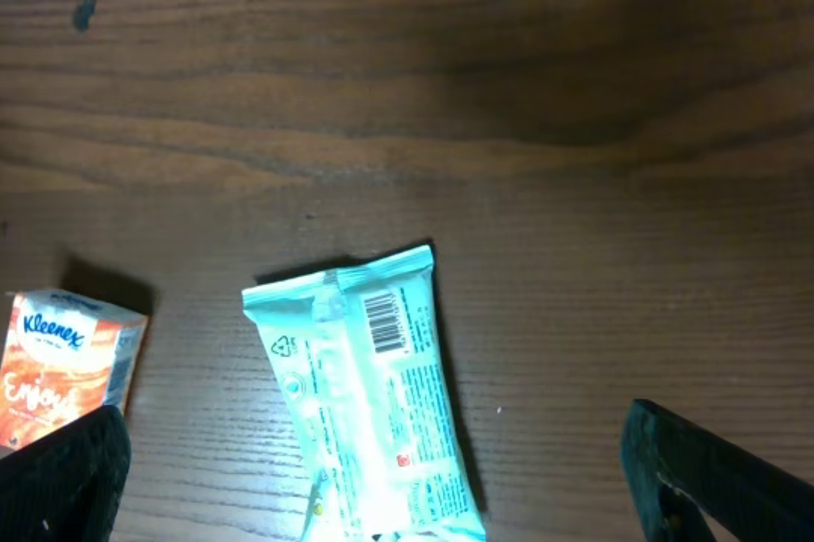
From the end effector fingertips to the packet located at [74, 336] it is 173 mm.
Straight-line range from the fingertips to the barcode located at [382, 309]: 113 mm.
